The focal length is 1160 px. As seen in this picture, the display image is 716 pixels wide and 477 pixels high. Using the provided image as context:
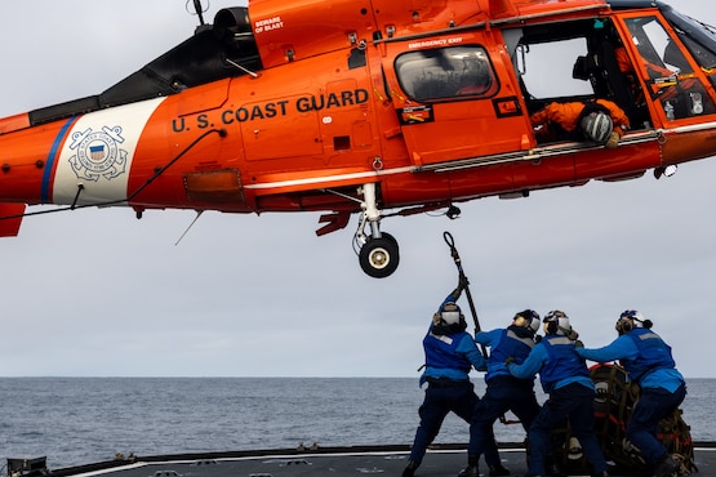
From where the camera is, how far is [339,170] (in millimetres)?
15520

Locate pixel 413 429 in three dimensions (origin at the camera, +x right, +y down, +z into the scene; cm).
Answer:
(344, 1194, 7223)

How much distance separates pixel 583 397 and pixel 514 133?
13.4ft

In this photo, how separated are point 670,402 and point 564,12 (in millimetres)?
5664

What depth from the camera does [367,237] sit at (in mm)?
15509

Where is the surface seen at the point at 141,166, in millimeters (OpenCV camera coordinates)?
(-2984, -987, 15802)

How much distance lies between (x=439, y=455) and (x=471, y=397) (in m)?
3.65

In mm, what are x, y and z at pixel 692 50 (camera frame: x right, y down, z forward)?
(4550, -2561, 15965)

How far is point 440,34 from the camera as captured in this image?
15.4m

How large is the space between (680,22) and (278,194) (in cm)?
600

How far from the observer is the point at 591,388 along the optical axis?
12.8 m

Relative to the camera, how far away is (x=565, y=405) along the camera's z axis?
42.0ft

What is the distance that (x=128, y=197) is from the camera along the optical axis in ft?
52.6

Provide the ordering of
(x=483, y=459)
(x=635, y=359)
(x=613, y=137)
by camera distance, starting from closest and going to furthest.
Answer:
(x=635, y=359), (x=613, y=137), (x=483, y=459)

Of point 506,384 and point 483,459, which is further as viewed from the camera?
point 483,459

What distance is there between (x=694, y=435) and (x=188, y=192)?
52.9 meters

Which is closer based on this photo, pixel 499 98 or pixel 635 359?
pixel 635 359

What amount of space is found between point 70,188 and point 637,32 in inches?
316

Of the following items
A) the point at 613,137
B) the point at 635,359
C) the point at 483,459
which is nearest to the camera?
the point at 635,359

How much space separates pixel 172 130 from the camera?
15719 mm

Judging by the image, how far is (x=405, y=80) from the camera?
15.3m

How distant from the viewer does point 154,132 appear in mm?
15756

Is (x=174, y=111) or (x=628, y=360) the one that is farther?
(x=174, y=111)
